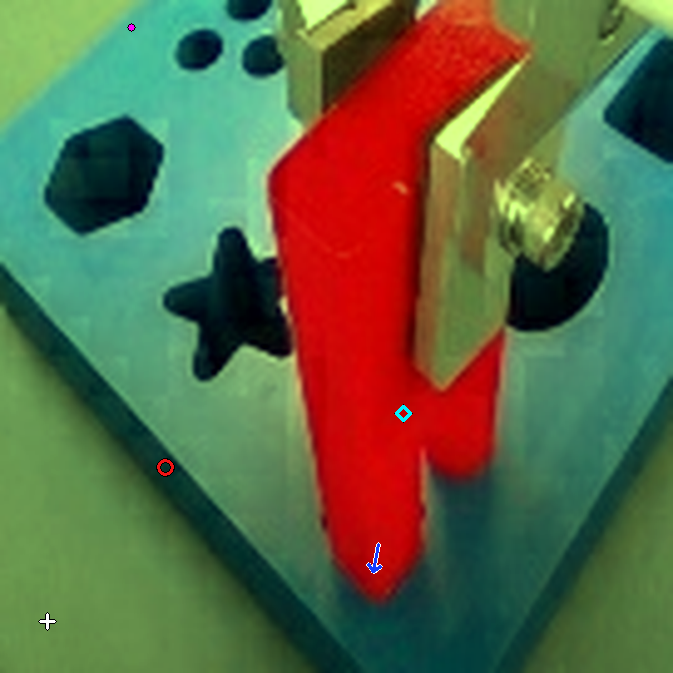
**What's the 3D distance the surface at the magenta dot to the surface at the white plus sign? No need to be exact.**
7 inches

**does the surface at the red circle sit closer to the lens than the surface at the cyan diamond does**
No

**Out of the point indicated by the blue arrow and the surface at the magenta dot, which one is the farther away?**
The surface at the magenta dot

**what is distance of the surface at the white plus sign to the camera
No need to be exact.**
10 inches

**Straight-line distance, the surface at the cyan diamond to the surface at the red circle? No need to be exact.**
4 inches

